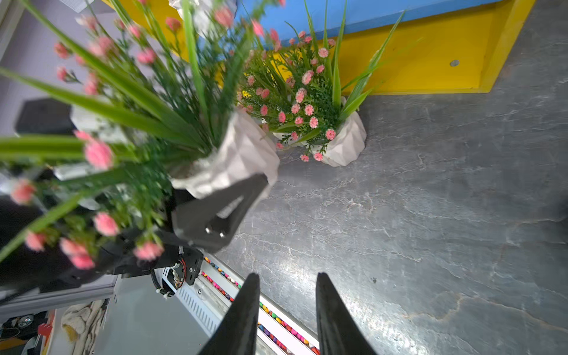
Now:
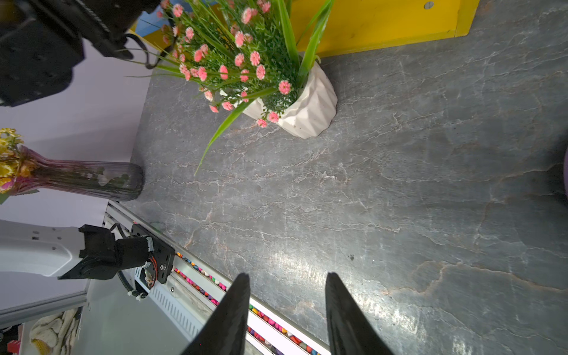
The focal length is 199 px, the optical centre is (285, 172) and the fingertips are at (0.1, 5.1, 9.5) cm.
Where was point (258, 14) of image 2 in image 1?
[313, 75]
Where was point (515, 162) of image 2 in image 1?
[530, 210]
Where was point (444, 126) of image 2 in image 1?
[465, 171]
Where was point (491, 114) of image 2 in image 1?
[509, 165]
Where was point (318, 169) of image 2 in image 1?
[345, 195]
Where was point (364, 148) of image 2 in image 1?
[390, 182]
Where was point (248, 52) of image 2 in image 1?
[303, 104]
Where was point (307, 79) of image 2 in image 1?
[345, 122]
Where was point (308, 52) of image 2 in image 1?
[350, 104]
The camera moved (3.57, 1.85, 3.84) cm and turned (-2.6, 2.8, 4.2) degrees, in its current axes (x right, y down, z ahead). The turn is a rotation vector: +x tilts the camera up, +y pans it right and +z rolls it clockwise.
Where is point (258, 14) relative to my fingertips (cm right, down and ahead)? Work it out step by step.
In image 1: (313, 75)
Lens distortion: small
With the camera's turn undone = (313, 75) rotated by (2.6, -2.8, -4.2) degrees = (296, 63)
Shift in y = 63 - 14 = 49 px
Pixels from centre = 63 - 172 = -109 px
Depth = (focal length * move down - pixels from centre * move ahead) / shift = (199 * 1.85 - (-109) * 3.84) / 49 = (368.15 - (-418.56)) / 49 = 786.71 / 49 = 16.1 cm
Right of the camera: about -2.2 cm
Down from the camera: about -11.9 cm
Offset = (right, down, depth) - fingertips = (-2.2, -11.9, 16.1) - (0.1, 5.1, 9.5) = (-2.3, -17.0, 6.6) cm
Between the fingers? no
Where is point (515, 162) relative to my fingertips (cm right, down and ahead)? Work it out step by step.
In image 1: (530, 210)
Lens distortion: small, but non-square pixels can throw off triangulation
Estimated depth: about 18.9 cm
Right of the camera = (x - centre x) * depth / focal length = (515 - 285) * 18.9 / 199 = 21.8 cm
Down from the camera = (y - centre y) * depth / focal length = (162 - 172) * 18.9 / 199 = -0.9 cm
Offset = (right, down, depth) - fingertips = (21.8, -0.9, 18.9) - (0.1, 5.1, 9.5) = (21.7, -6.0, 9.4) cm
Between the fingers? no
